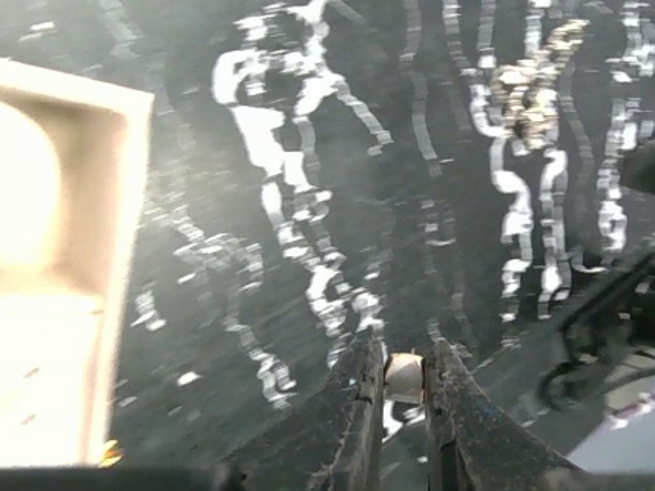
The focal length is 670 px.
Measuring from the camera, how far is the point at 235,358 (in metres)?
0.294

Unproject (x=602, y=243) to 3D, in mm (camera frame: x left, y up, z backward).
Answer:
(-197, 2, -456)

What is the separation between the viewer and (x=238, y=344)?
29.4 centimetres

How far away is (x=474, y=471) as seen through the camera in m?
0.072

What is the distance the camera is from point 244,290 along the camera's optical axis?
290 millimetres

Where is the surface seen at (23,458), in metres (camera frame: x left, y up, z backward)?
(0.074, -0.052, -0.170)

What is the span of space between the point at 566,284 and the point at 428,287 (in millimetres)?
136

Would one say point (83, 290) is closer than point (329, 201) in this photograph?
Yes

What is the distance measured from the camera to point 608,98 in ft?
1.384

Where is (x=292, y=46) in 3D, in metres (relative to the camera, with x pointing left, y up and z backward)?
(0.013, 0.082, -0.280)

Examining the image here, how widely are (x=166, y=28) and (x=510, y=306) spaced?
0.849ft

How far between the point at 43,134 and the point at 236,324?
152 mm

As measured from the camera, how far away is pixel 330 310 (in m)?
0.320

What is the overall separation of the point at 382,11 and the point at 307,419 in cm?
24.7

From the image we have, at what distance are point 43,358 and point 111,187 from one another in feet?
0.145

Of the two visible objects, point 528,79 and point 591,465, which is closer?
point 528,79

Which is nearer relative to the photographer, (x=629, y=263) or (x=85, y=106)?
(x=85, y=106)

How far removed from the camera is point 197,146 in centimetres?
26.5

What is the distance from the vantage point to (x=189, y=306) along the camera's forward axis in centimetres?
27.7

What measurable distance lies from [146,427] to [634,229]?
1.233ft

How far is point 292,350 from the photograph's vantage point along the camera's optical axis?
312mm

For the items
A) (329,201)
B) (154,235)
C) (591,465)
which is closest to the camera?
(154,235)

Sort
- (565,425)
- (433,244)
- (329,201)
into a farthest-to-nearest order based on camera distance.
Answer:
(565,425), (433,244), (329,201)
